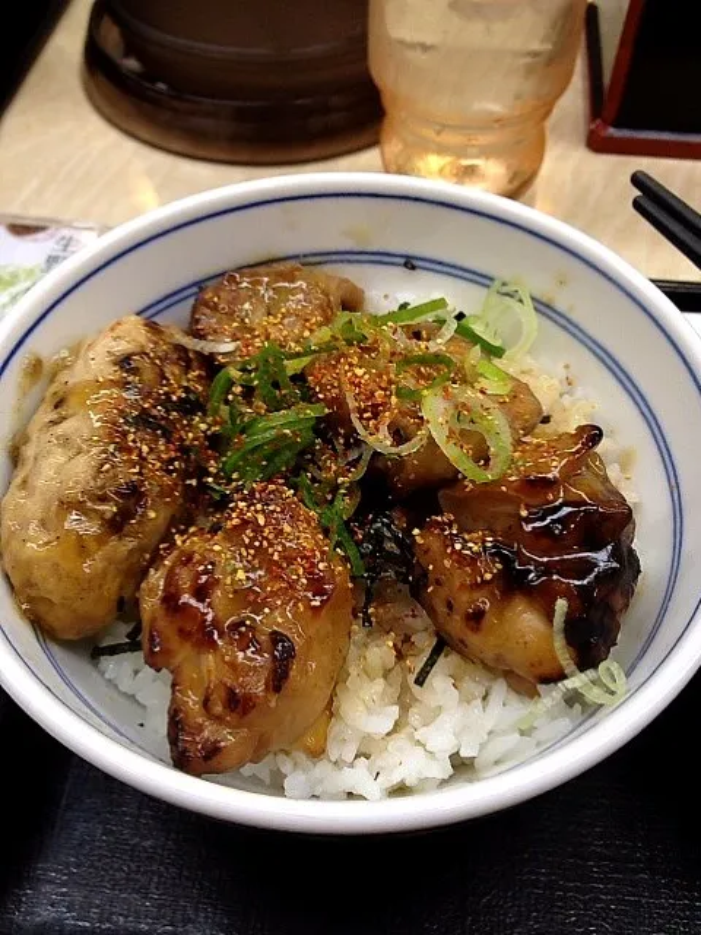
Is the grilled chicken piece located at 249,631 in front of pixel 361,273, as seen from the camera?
Yes.
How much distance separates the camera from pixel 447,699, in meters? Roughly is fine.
The camera is 0.31 meters from pixel 447,699.
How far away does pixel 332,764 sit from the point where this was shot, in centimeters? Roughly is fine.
Maybe 30 centimeters.
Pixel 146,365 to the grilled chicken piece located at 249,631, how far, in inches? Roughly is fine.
Somewhere around 3 inches.
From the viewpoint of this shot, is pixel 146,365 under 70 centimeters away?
Yes.
